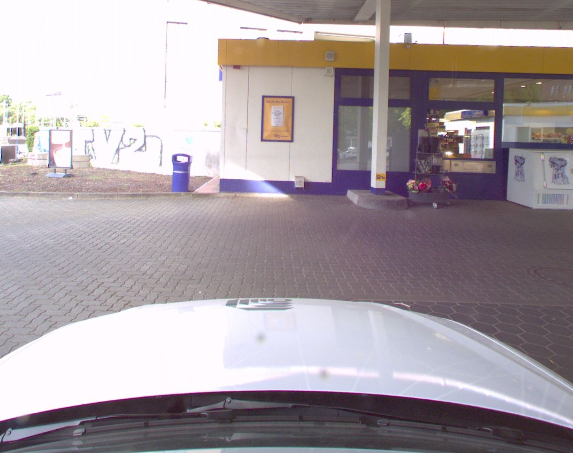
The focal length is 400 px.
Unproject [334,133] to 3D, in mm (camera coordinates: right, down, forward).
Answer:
(1098, -2122, 9217)

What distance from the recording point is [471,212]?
8.16 m

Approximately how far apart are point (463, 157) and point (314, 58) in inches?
162

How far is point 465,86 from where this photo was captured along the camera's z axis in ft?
33.1

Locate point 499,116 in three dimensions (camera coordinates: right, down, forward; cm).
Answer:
(482, -248, 933)

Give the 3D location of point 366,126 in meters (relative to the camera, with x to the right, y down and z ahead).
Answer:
(1.84, -2.28, 9.30)

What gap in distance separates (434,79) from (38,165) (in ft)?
56.8

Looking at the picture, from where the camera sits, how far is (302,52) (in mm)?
8715

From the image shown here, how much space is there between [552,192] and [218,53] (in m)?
7.67

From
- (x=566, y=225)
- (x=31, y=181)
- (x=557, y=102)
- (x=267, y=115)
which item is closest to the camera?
(x=566, y=225)

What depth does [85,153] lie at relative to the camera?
59.3ft

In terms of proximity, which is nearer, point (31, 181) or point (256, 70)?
point (256, 70)

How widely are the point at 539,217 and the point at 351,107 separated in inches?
165

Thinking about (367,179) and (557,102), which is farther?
(557,102)

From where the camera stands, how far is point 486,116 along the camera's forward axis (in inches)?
368

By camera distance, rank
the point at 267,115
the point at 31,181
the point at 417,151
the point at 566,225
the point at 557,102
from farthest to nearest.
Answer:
the point at 557,102 > the point at 31,181 > the point at 267,115 > the point at 417,151 > the point at 566,225

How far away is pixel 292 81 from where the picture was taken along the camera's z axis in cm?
893

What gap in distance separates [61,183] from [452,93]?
39.9 ft

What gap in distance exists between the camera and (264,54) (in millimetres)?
8690

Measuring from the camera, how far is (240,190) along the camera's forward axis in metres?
9.36

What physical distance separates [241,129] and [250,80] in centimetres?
115

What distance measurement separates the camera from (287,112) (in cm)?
902

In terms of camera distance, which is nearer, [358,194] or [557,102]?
[358,194]
